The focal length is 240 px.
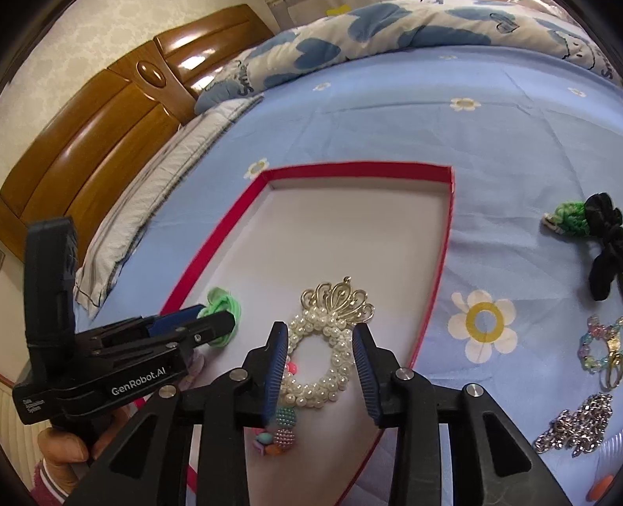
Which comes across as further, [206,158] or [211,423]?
[206,158]

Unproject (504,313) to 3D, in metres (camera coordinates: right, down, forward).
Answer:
(0.115, 0.034, 0.107)

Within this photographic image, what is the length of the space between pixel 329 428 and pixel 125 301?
1.218 ft

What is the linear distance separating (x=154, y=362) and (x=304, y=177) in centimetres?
22.3

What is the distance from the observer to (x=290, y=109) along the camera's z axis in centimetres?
45.0

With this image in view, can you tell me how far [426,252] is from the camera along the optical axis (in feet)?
0.508

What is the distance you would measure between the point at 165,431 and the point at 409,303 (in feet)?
0.462

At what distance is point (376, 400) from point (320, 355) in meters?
0.077

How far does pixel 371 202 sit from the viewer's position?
0.204 m

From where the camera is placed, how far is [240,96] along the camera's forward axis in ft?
2.256

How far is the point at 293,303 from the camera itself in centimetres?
17.6

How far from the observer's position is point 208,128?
55.4 centimetres

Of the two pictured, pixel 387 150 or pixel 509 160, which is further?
pixel 387 150

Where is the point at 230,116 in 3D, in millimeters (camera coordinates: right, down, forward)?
(-231, -390, 585)

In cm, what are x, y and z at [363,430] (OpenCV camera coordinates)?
(2.8, 9.5, 10.4)

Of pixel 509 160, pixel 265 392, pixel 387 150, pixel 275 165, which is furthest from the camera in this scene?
pixel 275 165

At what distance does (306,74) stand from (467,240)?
753 millimetres

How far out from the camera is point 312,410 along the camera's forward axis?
121mm

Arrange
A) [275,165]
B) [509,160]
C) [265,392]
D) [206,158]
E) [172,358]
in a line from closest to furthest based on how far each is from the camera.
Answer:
1. [265,392]
2. [172,358]
3. [509,160]
4. [275,165]
5. [206,158]

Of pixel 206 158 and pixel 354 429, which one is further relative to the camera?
pixel 206 158

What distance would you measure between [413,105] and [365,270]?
27.2cm

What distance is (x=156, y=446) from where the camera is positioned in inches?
1.54

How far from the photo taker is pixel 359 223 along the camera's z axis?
196 mm
